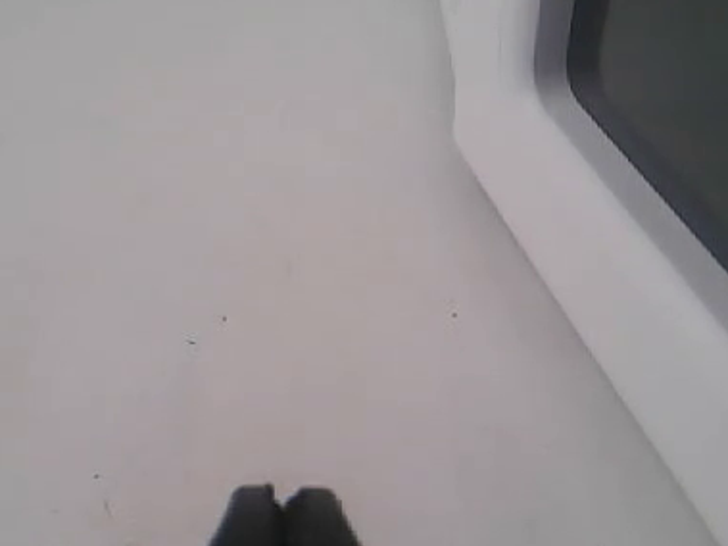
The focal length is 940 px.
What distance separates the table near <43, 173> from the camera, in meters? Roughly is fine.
0.41

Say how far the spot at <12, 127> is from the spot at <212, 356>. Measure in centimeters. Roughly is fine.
19

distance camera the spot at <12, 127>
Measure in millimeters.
435

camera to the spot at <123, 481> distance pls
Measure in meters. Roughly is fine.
0.28

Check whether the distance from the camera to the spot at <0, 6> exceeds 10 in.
yes

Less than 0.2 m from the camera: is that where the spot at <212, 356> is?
no

